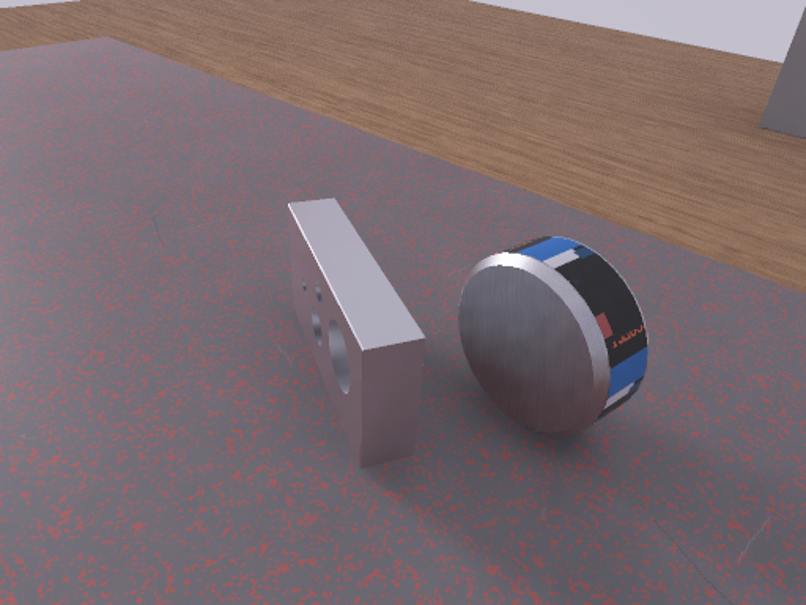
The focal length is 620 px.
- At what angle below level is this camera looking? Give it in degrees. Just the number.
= 35
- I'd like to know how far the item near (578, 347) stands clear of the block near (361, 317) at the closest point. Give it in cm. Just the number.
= 4
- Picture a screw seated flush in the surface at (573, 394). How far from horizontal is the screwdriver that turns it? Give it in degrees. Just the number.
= 0
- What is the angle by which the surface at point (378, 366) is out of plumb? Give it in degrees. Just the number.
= 0
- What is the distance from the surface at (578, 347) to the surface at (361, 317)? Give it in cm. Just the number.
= 9
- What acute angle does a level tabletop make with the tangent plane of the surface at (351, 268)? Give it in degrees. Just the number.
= 0
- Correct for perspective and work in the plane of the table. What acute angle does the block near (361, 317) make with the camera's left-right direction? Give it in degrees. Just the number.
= 69
